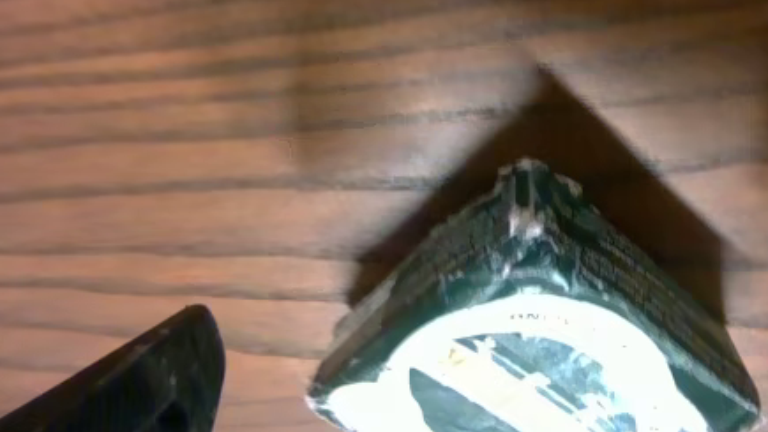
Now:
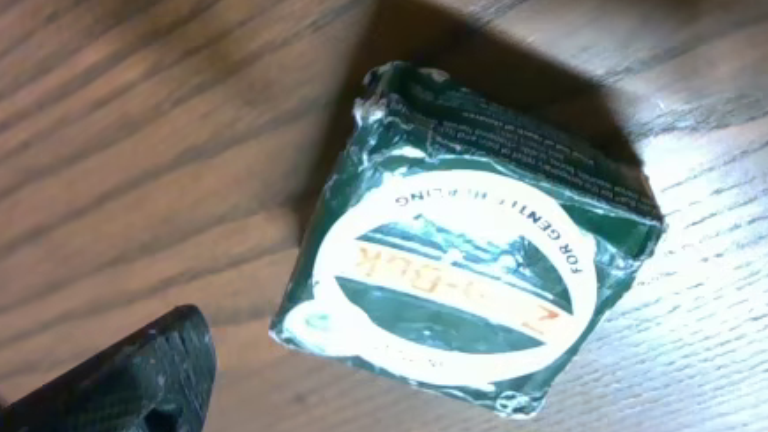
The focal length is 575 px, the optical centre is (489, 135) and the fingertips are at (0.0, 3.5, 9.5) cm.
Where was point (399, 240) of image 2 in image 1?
[494, 352]
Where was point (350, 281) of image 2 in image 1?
[423, 375]
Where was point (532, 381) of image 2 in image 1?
out of view
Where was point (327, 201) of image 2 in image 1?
[440, 295]
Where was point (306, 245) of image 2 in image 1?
[390, 325]
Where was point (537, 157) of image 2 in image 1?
[664, 313]
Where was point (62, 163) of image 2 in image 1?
[148, 136]
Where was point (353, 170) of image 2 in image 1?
[487, 276]
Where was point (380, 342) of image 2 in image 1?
out of view
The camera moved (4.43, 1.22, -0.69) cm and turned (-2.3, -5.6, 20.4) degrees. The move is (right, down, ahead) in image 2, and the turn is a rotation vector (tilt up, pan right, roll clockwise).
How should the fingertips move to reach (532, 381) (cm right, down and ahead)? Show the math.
Same point in image 1: out of view, so can't triangulate
Depth by eye ≈ 12.1 cm
Right of the camera = (x - centre x) × depth / focal length = (532 - 489) × 12.1 / 575 = 0.9 cm
Down from the camera = (y - centre y) × depth / focal length = (381 - 135) × 12.1 / 575 = 5.2 cm
Offset = (right, down, depth) - fingertips = (0.9, 5.2, 12.1) - (0.0, 3.5, 9.5) = (0.9, 1.7, 2.6) cm
If I closed now, would that point be between the fingertips? no
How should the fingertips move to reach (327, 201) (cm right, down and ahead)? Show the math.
Same point in image 1: (440, 295)
Lens distortion: small
Without the rotation = (440, 295) rotated by (2.3, 5.6, -20.4) degrees = (550, 268)
Shift in x = 550 - 327 = 223 px
Pixels from centre = 550 - 489 = 61 px
Depth = (focal length × move right - pixels from centre × move ahead) / shift = (575 × 4.43 - 61 × (-0.69)) / 223 = (2547.25 - (-42.09)) / 223 = 2589.34 / 223 = 11.6 cm
Right of the camera = (x - centre x) × depth / focal length = (327 - 489) × 11.6 / 575 = -3.3 cm
Down from the camera = (y - centre y) × depth / focal length = (201 - 135) × 11.6 / 575 = 1.3 cm
Offset = (right, down, depth) - fingertips = (-3.3, 1.3, 11.6) - (0.0, 3.5, 9.5) = (-3.3, -2.2, 2.1) cm
If I closed now, would that point be between the fingertips? no
